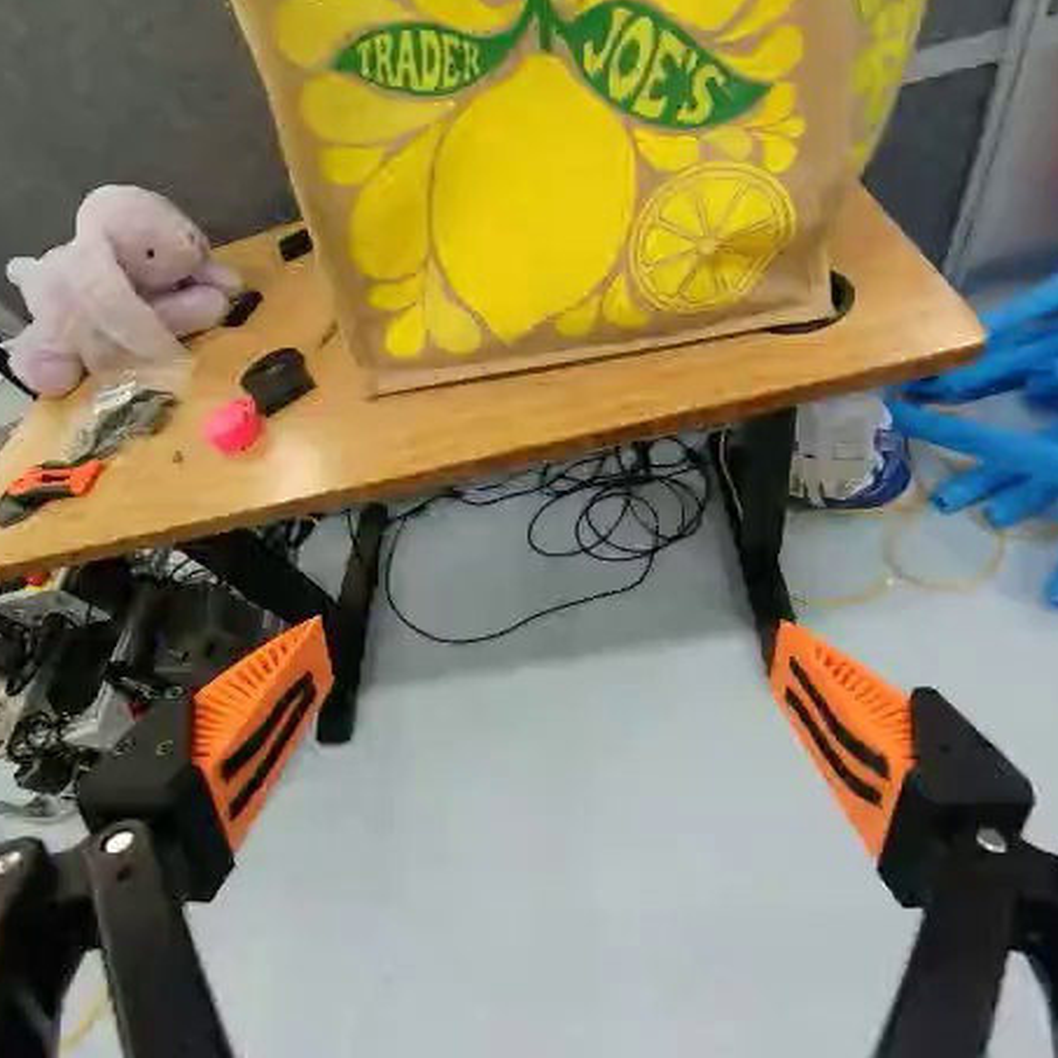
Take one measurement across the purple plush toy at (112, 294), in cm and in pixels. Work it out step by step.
Physical span ≈ 29.4 cm
Opposite edges: (19, 377), (193, 224)
Span in the image = √((193 − 19)² + (377 − 224)²) = 232 px
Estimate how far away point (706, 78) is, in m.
0.38
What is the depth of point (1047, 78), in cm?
82.5
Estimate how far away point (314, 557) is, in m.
1.38
